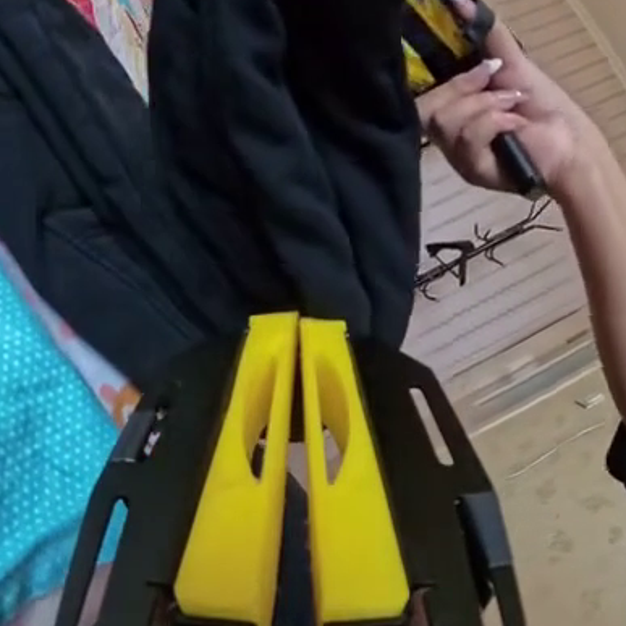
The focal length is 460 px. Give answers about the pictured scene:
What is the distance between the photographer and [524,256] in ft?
6.299

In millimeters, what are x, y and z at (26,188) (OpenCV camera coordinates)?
(-104, -47, 143)

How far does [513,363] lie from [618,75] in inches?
65.07

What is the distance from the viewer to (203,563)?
0.063m

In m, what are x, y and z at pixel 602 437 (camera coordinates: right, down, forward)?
(0.774, 0.321, 1.042)

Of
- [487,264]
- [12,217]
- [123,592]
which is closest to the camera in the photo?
[123,592]

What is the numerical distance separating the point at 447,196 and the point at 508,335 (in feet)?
2.247

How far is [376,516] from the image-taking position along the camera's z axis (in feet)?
0.236

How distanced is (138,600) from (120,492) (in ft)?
0.070

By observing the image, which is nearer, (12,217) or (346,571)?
(346,571)

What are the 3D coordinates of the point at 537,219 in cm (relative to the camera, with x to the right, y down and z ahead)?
(101.7, -43.1, 190.0)

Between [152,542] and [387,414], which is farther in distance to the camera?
[387,414]

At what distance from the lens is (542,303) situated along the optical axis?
76.25 inches

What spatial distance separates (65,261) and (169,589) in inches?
4.92

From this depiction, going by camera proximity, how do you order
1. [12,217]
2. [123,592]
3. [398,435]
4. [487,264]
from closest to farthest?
[123,592]
[398,435]
[12,217]
[487,264]

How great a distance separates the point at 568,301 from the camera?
193.5cm

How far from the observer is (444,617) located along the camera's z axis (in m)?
0.057

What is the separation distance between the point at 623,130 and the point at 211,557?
2.665 metres

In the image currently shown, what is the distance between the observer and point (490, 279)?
1.929m

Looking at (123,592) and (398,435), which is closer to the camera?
(123,592)

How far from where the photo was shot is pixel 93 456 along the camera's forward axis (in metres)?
0.123

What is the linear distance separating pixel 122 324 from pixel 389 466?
0.377 ft

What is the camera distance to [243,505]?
2.87 inches
